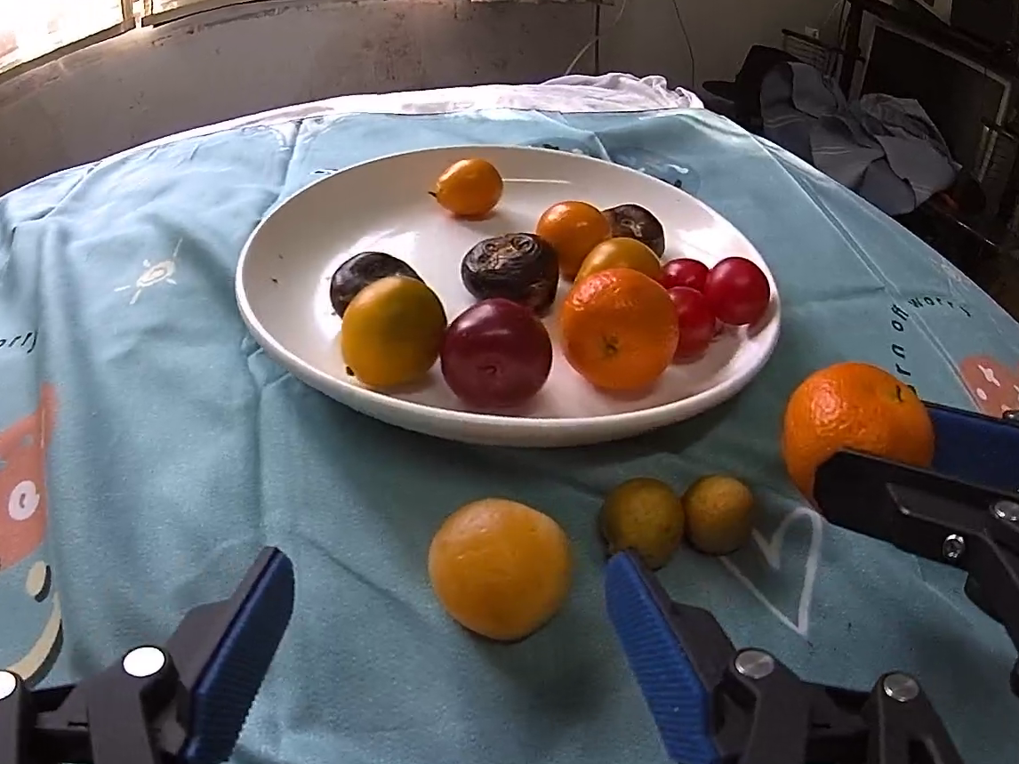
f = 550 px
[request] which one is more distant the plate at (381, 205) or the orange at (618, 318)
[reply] plate
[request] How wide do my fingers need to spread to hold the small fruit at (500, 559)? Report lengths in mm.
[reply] 39
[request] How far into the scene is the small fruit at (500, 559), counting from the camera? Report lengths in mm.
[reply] 134
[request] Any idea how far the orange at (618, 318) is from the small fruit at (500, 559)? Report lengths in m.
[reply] 0.096
